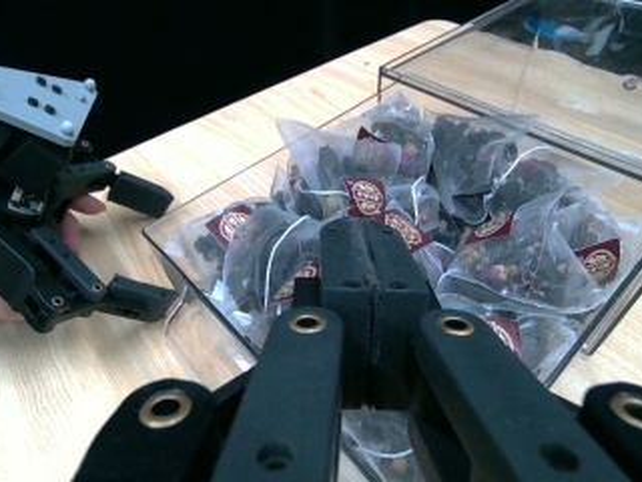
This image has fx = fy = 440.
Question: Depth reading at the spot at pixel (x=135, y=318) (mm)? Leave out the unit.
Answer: 244

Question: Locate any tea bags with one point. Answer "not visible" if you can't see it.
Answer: (x=456, y=215)

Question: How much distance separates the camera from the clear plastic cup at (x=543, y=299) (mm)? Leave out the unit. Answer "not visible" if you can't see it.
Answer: not visible

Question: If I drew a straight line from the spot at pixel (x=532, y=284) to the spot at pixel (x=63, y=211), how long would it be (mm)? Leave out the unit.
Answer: 280

